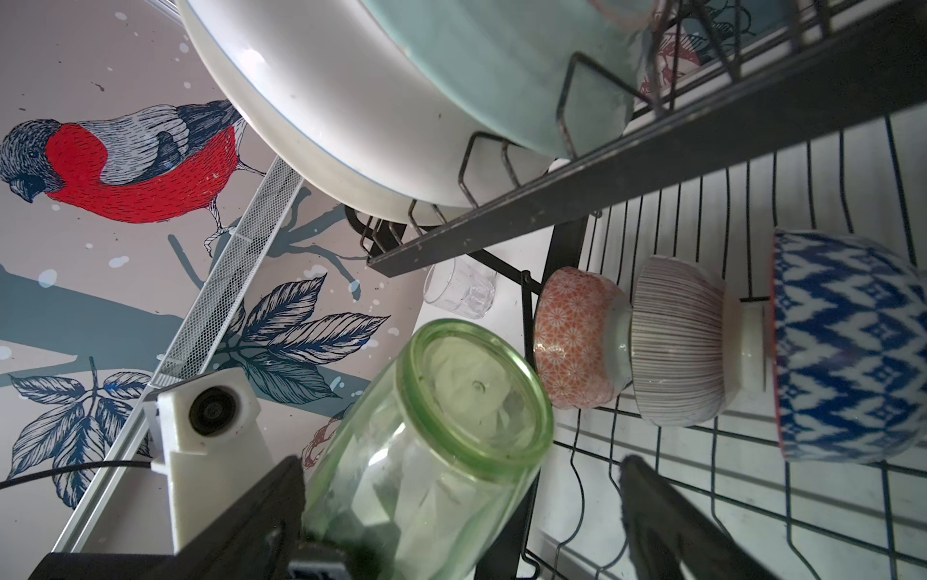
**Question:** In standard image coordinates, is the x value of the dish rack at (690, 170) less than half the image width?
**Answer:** no

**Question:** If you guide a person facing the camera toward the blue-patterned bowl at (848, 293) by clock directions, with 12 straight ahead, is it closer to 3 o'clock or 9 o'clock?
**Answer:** 9 o'clock

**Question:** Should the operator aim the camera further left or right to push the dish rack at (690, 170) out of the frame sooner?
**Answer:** left

